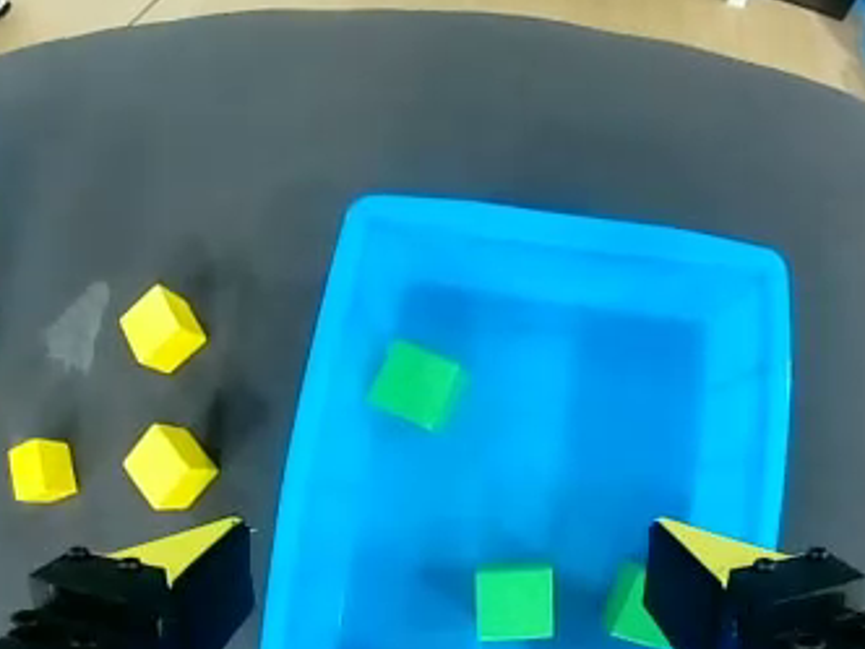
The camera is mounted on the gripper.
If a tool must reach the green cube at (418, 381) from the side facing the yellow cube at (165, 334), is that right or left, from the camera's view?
left

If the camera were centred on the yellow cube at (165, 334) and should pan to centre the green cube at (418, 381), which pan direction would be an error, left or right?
left

